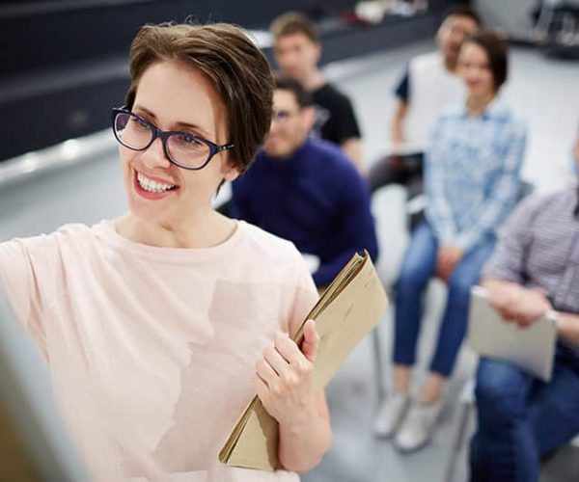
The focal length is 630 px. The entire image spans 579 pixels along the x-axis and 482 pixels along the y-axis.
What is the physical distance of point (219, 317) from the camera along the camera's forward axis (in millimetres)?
909

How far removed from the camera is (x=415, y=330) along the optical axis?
2.40 metres

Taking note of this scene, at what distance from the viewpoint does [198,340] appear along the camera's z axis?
0.89m

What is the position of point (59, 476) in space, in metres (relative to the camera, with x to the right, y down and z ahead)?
(-0.18, 0.18, 0.49)

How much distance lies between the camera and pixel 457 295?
232cm

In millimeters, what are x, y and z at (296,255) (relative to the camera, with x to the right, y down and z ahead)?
(11, 23, 989)

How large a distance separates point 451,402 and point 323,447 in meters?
1.67

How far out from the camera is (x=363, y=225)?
80.7 inches

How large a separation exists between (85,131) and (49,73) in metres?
0.55

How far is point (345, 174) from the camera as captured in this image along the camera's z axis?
203 cm

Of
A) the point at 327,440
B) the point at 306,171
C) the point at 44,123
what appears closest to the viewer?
the point at 327,440

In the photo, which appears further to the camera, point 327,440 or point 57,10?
point 57,10

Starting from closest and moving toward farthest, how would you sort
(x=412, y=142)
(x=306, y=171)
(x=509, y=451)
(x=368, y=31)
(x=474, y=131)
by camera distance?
1. (x=509, y=451)
2. (x=306, y=171)
3. (x=474, y=131)
4. (x=412, y=142)
5. (x=368, y=31)

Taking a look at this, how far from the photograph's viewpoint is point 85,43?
205 inches

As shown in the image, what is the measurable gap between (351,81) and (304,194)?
17.9ft

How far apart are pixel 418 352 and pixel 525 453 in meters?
1.14

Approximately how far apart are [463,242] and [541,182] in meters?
2.26

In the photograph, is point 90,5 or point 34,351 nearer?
point 34,351

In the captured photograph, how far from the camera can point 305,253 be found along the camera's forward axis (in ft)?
7.04

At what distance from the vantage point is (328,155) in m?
2.04

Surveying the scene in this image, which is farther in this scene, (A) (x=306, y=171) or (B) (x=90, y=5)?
(B) (x=90, y=5)

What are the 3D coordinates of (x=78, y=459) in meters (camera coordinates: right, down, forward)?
(-0.20, 0.21, 0.60)

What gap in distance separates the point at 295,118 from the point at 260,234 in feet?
3.43
